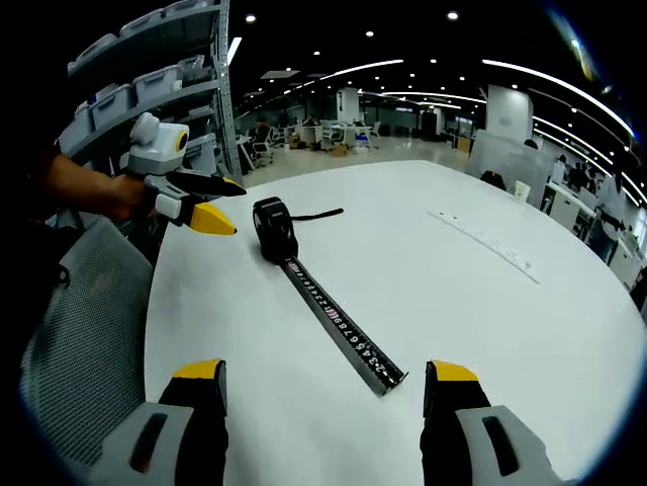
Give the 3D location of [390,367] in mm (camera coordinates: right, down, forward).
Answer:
(57, 95, 167)

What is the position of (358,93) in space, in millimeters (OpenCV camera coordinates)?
(864, -4543, 4526)

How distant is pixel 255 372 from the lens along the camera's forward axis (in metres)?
0.180

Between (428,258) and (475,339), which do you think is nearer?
(475,339)

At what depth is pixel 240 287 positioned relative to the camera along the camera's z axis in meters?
0.276

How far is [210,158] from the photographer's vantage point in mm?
989

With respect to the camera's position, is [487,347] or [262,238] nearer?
[487,347]

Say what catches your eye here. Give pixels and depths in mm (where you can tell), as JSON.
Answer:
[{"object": "shelving rack", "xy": [154, 105]}, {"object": "case", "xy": [274, 228], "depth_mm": 289}]

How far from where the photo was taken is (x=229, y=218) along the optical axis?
0.463 metres

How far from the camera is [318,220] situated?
16.44 inches

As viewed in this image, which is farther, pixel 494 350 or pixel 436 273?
pixel 436 273

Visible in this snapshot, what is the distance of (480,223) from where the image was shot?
1.322ft

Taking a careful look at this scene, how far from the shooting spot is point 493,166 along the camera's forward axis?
2.423ft

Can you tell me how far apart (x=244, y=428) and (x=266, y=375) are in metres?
0.060

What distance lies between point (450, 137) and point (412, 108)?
1.284 metres

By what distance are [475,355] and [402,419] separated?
108 mm

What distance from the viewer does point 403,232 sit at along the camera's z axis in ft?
1.218

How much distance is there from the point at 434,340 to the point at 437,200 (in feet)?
1.394
